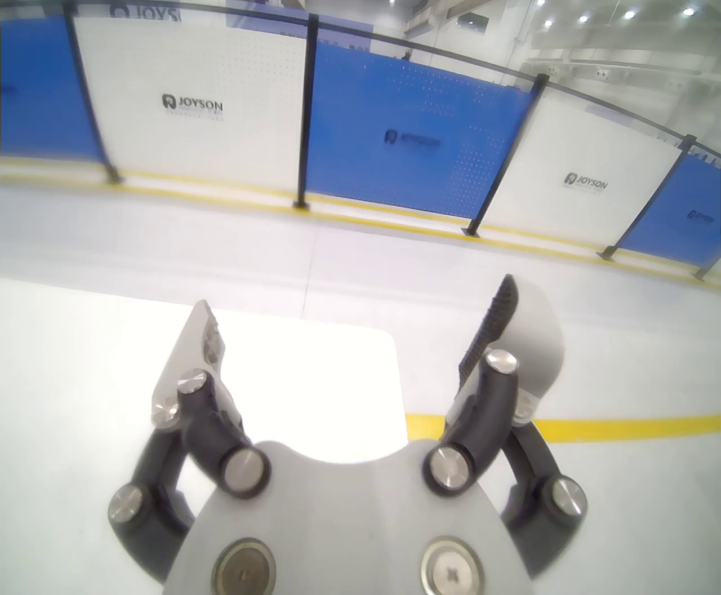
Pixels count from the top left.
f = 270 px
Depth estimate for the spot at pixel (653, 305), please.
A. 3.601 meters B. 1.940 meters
B
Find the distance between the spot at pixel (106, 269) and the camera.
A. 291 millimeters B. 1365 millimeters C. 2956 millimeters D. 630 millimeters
B
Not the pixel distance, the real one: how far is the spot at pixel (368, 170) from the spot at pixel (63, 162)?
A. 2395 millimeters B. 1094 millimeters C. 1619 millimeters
A
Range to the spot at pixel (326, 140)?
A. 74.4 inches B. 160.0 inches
A
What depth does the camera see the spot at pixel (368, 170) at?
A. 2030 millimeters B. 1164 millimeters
A
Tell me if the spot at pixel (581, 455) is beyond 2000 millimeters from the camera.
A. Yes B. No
B
